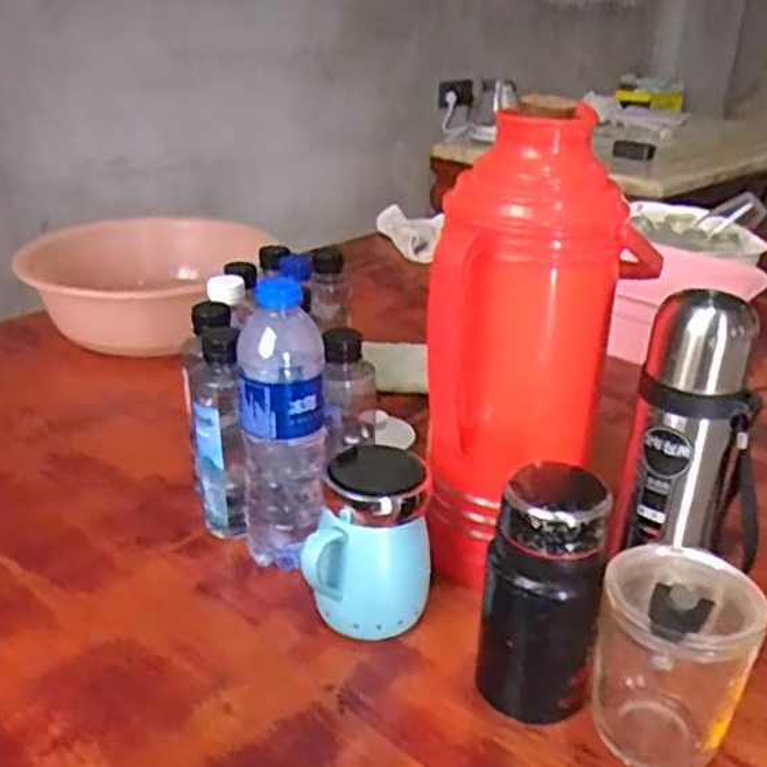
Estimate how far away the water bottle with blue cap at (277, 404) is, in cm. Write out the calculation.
Edge pixels: (279, 275), (284, 568)
Real size ~ 22.3 cm
Apparent size = sqrt((284 - 279)**2 + (568 - 275)**2) = 293 px
Focal length ~ 810 px
Depth = focal length * real size / apparent size = 810 * 22.3 / 293 = 61.6 cm
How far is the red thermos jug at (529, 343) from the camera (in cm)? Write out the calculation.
Edge pixels: (597, 118), (430, 541)
Real size ~ 33.5 cm
Apparent size = sqrt((597 - 430)**2 + (541 - 118)**2) = 455 px
Depth = focal length * real size / apparent size = 810 * 33.5 / 455 = 59.6 cm
